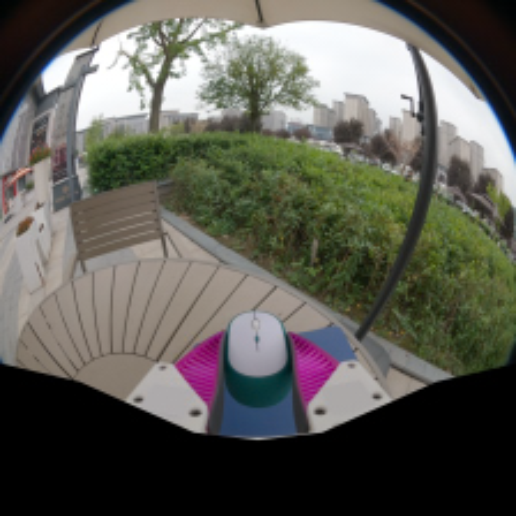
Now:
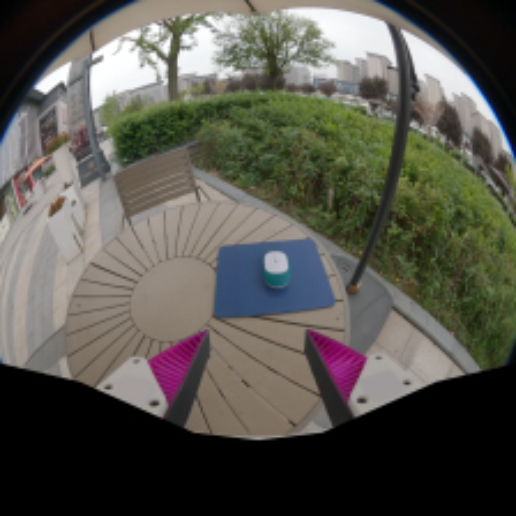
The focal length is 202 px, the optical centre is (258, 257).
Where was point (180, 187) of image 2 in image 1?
[145, 231]
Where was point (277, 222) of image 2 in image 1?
[282, 298]
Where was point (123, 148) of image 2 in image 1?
[95, 177]
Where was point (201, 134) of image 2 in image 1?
[175, 173]
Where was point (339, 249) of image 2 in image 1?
[326, 308]
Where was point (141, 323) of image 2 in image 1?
hidden
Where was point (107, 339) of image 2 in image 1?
out of view
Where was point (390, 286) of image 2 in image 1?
[385, 343]
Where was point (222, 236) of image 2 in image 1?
[196, 322]
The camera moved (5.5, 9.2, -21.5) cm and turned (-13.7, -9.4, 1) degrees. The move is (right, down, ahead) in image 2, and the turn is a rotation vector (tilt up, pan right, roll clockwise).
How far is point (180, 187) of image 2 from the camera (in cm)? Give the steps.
Same point in image 1: (145, 231)
Lens distortion: too large to triangulate
Estimated depth: about 105.8 cm
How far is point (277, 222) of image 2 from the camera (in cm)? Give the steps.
Same point in image 1: (282, 298)
Lens distortion: small
Corrected for the turn = (282, 298) rotated by (13.7, 9.4, -1) degrees = (316, 249)
Shift in x = 316 - 277 = 39 px
Pixels from centre = 316 - 258 = 58 px
Depth = (focal length * move right - pixels from centre * move ahead) / shift = (202 * 5.5 - 58 * (-21.5)) / 39 = (1111 - (-1247)) / 39 = 2358 / 39 = 60.5 cm
